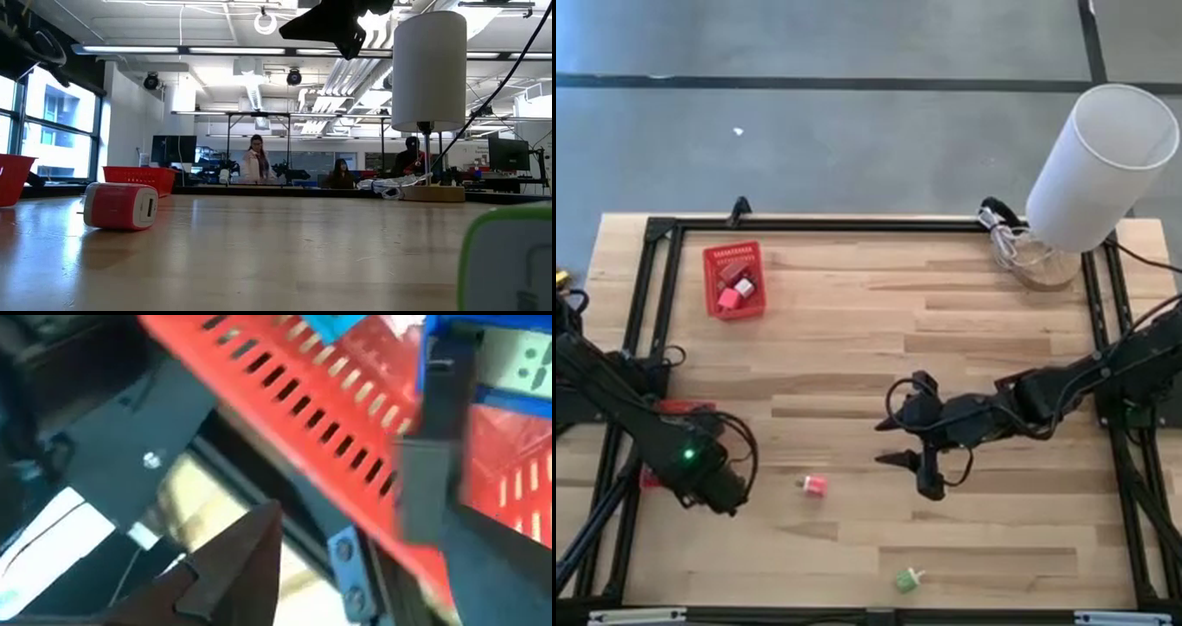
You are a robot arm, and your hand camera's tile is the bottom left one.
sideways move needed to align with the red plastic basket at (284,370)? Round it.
It's 2 cm left.

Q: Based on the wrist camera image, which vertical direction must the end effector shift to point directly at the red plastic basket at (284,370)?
Go up to aim at the red plastic basket at (284,370).

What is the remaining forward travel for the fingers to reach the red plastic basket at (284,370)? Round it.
8 cm from the fingertips.

